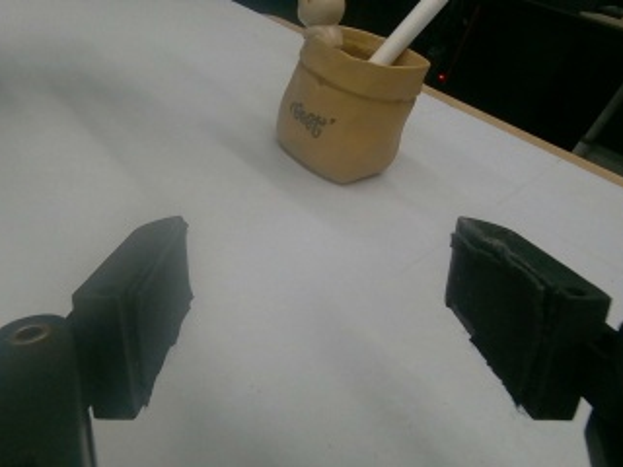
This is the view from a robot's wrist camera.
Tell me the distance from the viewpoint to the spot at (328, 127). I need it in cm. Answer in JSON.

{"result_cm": 25.3}

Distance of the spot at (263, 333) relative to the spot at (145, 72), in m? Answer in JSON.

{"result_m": 0.274}

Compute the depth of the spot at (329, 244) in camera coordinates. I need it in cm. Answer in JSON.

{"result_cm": 22.3}

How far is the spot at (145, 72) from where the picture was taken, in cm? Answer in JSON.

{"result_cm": 34.3}

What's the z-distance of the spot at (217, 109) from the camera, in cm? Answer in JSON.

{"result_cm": 32.0}

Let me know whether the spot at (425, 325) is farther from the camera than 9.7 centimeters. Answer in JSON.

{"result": true}

